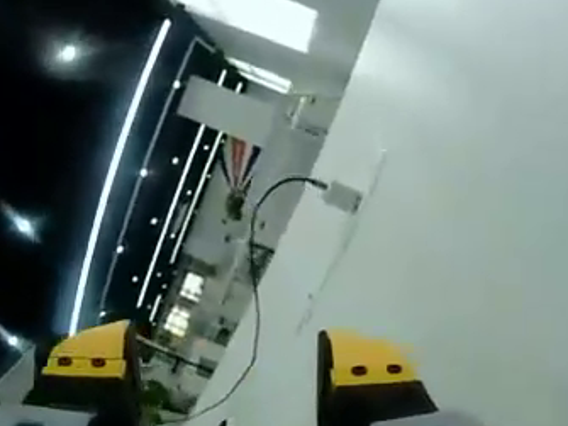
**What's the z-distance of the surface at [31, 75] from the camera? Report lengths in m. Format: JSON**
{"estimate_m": 2.16}

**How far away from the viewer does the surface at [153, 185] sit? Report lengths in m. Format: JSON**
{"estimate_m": 5.32}

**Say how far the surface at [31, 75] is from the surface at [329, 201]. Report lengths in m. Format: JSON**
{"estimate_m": 2.84}

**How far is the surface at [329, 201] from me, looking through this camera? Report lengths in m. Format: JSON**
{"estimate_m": 0.50}

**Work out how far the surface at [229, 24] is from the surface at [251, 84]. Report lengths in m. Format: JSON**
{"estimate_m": 1.83}

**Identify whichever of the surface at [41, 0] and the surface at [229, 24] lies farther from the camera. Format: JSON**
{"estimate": "surface at [229, 24]"}

